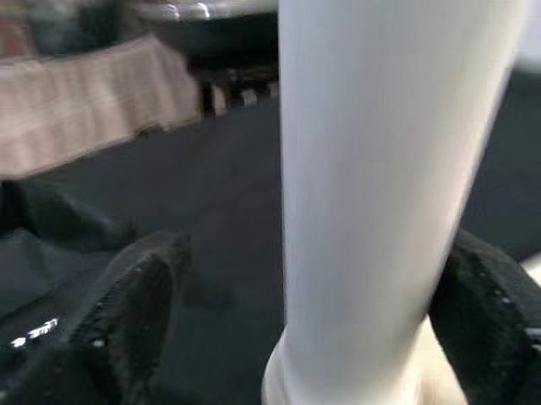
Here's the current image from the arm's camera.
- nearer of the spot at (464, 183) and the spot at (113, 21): spot at (464, 183)
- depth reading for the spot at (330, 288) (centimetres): 7
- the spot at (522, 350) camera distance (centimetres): 6
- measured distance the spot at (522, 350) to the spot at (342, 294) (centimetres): 3
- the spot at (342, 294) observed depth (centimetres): 7
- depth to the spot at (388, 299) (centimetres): 6
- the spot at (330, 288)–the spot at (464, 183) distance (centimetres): 3
